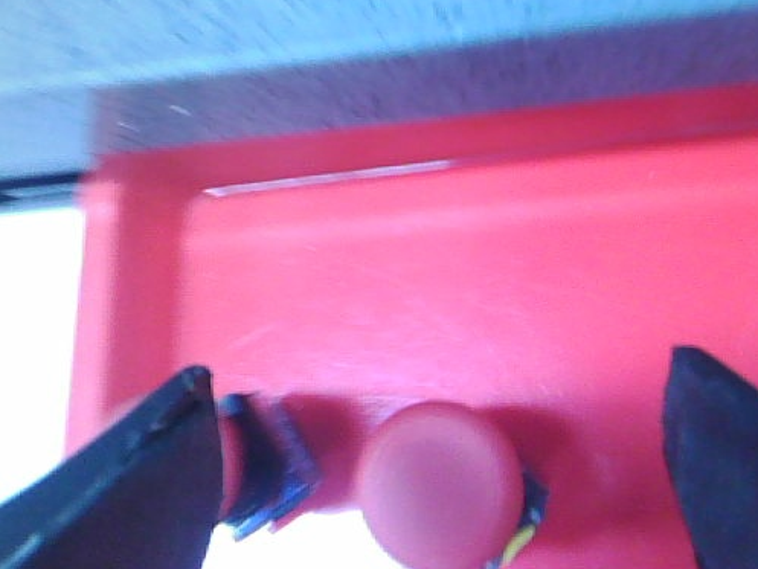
measured fingertip distance to the red tray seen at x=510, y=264 ... 140mm
gripper aim correction toward the red button seen at x=440, y=478 ... Left 2mm and down 41mm
gripper advance needed to reach the red button seen at x=440, y=478 ... 35mm
